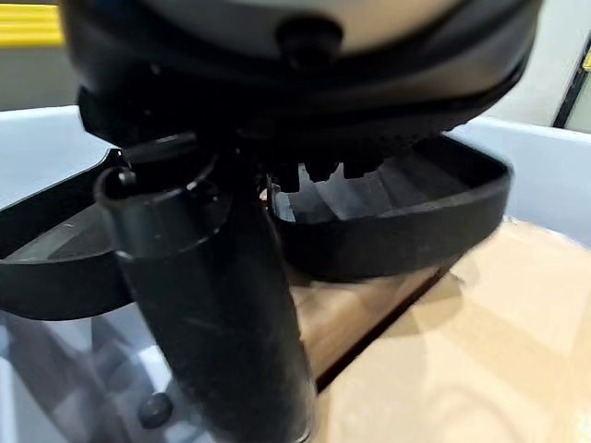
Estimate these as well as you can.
Please verify whether the lens is less than 3 centimeters from the point at [217, 215].
Options: No | Yes
No
Quick one: depth of the point at [241, 366]?
Options: 1.6 centimeters | 6.2 centimeters | 3.2 centimeters | 12.3 centimeters
6.2 centimeters
Does the point at [302, 309] or the point at [220, 286] sit farther from the camera?
Options: the point at [302, 309] | the point at [220, 286]
the point at [302, 309]
Please tell me the depth of the point at [431, 49] as seen from the camera.
Options: 4.6 centimeters | 1.2 centimeters | 2.4 centimeters | 0.6 centimeters
4.6 centimeters
Please tell me the depth of the point at [411, 142] as seen from the camera.
Options: 19.2 centimeters | 6.6 centimeters | 11.3 centimeters | 3.9 centimeters
6.6 centimeters
Give the depth of the point at [161, 316] relative to the camera.
Options: 5.5 centimeters | 10.8 centimeters
5.5 centimeters
How far is the point at [431, 49] away from the point at [241, 366]?
Options: 7.2 centimeters | 15.5 centimeters | 3.4 centimeters | 33.4 centimeters
7.2 centimeters
